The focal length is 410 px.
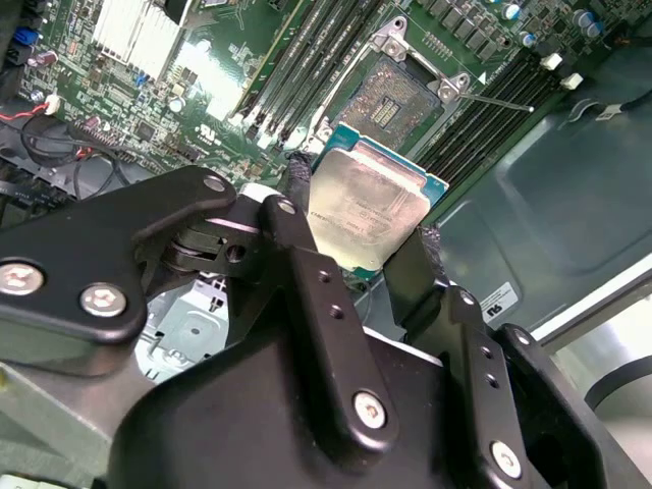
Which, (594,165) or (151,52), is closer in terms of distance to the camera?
(594,165)

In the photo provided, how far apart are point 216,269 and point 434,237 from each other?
0.270ft

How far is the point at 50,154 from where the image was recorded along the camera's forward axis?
0.292 metres

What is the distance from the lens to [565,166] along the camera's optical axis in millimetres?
243

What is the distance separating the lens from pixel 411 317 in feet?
0.435

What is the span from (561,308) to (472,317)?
3.86 inches

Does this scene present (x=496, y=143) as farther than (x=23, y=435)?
Yes

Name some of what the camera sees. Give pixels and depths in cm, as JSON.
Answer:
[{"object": "cpu", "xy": [371, 205], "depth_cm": 14.1}]

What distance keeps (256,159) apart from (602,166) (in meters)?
0.221

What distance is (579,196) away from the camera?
8.68 inches

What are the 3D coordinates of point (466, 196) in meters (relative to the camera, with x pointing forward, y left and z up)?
(0.310, -0.109, 0.036)

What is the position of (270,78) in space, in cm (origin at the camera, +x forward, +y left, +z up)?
(26.5, 3.5, 10.8)

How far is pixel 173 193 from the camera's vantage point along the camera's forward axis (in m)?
0.093

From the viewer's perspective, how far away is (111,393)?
0.060 m

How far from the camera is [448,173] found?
30.0 cm

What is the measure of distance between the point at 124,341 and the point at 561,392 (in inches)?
3.75

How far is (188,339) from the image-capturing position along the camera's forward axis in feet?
0.984
